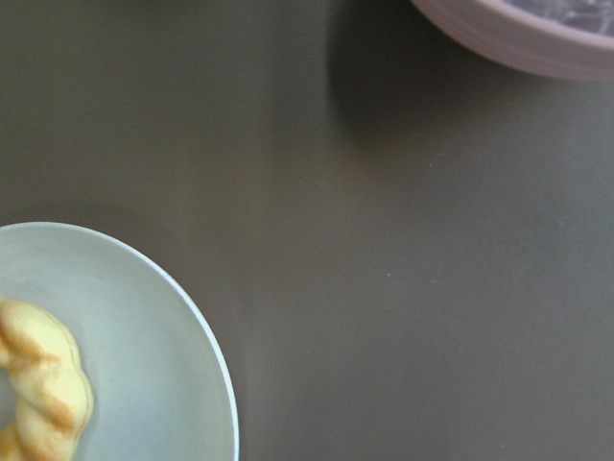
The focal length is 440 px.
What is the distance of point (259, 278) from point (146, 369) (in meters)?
0.08

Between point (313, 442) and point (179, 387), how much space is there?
7.2 cm

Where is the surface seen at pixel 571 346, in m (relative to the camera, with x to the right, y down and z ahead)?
(0.121, 0.054, 0.204)

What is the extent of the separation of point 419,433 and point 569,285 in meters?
0.10

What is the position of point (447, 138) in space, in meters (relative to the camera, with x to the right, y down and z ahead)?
(0.067, -0.044, 0.215)

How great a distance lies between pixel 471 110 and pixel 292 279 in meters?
0.12

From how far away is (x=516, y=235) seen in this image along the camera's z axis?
8.22 inches

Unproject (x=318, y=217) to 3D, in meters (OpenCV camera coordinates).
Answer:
(0.005, -0.006, 0.222)

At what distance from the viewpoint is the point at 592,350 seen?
202 mm

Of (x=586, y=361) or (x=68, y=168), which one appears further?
(x=68, y=168)

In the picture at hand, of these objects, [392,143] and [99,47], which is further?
[99,47]

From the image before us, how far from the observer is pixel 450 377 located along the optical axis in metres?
0.21

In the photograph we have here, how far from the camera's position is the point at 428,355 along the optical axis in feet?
0.70

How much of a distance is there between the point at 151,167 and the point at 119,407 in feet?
0.42

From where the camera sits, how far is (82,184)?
241 mm

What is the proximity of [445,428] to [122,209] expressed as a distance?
0.646 ft

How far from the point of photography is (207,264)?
23.0 centimetres

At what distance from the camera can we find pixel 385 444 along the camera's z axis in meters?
0.21

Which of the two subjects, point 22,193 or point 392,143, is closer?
point 392,143

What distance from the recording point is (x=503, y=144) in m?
0.21

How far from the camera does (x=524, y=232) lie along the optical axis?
8.20 inches
